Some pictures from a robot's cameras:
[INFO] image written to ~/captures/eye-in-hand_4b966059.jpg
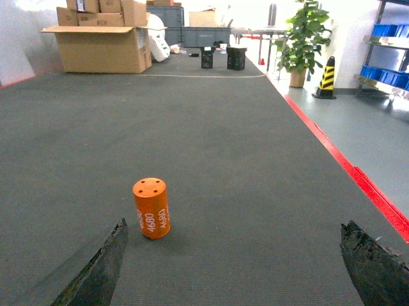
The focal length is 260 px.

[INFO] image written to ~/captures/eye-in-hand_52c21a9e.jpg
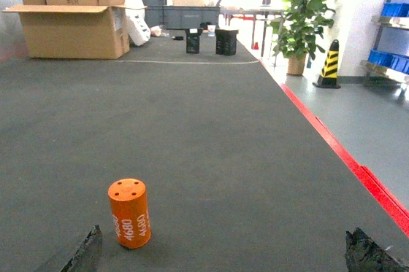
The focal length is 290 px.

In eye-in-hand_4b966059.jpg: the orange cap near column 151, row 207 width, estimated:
43 millimeters
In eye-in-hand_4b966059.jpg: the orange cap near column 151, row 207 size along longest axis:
89 millimeters
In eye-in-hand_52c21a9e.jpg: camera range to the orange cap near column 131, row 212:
341 millimeters
